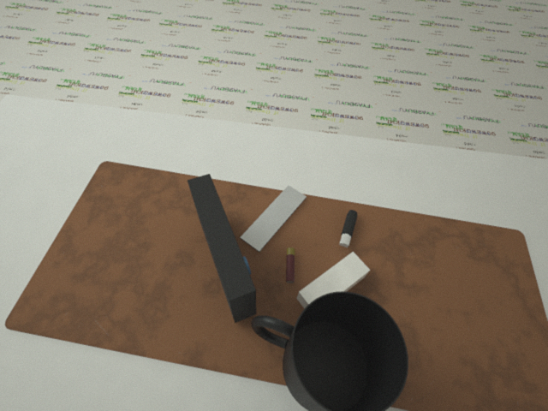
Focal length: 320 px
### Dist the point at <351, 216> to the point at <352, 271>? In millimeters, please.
87 mm

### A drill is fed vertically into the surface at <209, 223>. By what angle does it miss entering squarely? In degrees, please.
0°

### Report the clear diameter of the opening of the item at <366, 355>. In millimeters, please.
90 mm

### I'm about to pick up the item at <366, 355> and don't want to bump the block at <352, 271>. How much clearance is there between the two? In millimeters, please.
4 mm

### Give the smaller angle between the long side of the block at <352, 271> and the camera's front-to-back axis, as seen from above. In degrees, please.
50°

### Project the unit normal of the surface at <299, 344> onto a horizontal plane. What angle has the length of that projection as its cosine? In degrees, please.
90°

